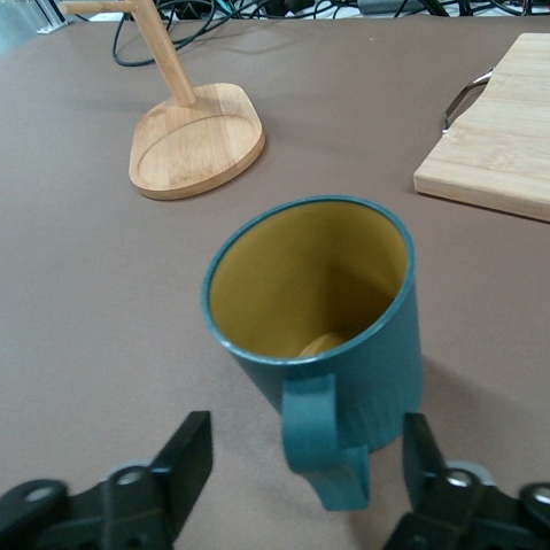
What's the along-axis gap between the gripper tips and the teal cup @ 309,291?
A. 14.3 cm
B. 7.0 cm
B
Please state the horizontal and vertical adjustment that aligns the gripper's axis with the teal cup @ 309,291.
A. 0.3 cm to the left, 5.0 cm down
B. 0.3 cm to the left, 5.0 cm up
B
